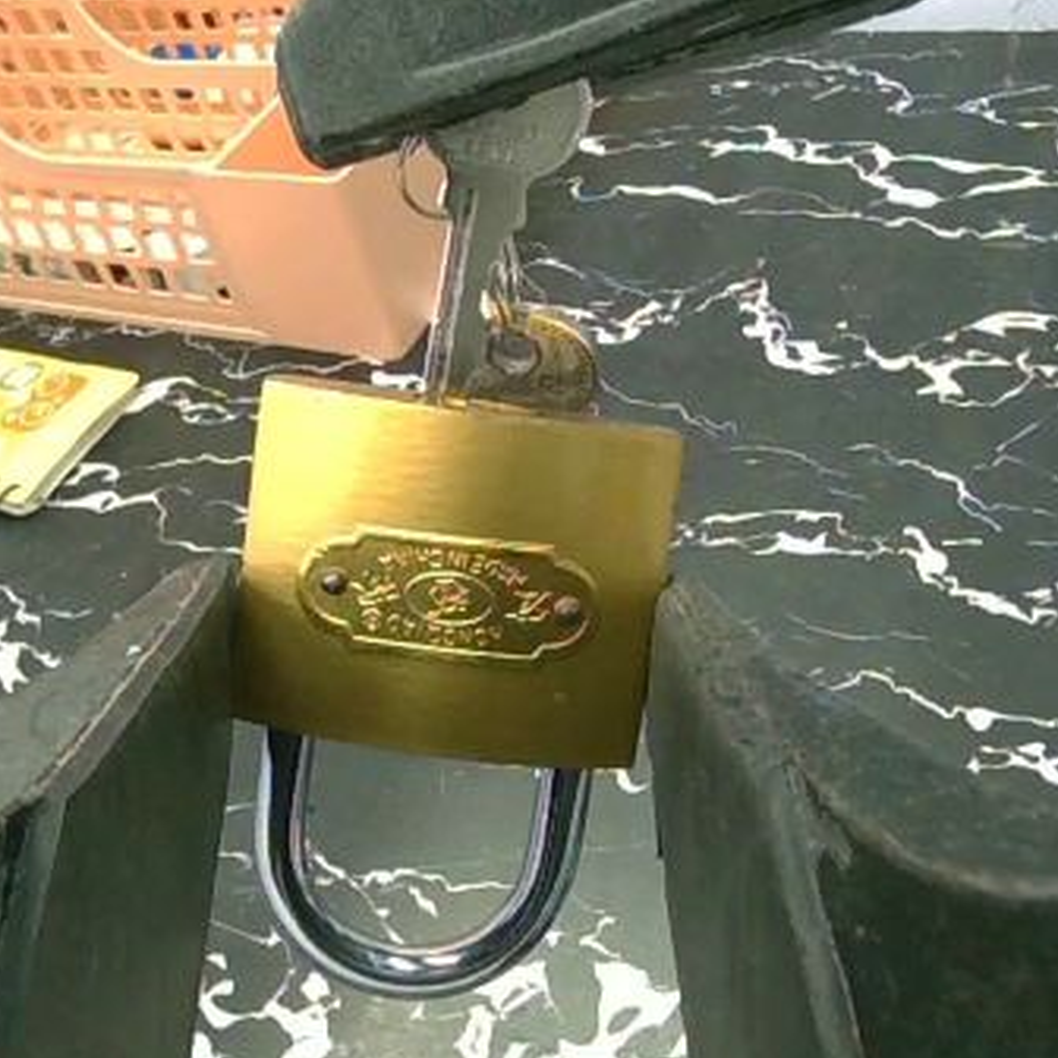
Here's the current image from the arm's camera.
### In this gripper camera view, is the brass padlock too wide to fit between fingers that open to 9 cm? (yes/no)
No.

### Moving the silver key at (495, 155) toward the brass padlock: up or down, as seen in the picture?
down

